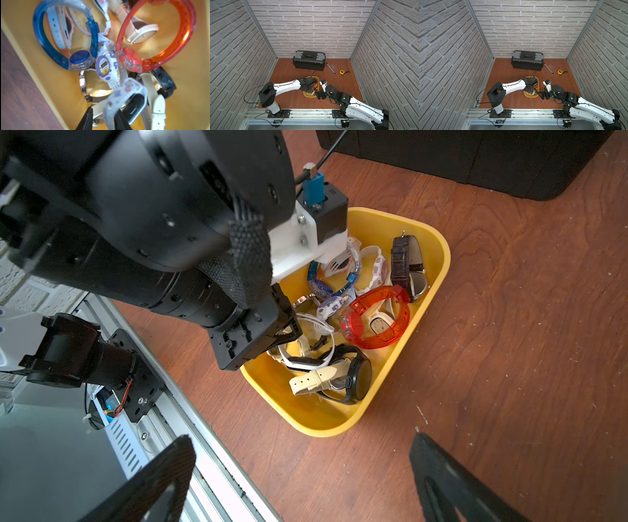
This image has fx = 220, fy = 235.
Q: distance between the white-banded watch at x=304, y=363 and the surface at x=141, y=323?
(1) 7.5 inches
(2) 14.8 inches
(2) 14.8 inches

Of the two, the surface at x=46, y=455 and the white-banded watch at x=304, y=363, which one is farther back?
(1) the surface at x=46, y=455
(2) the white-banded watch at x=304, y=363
(1) the surface at x=46, y=455

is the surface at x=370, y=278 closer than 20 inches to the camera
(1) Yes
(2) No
(1) Yes

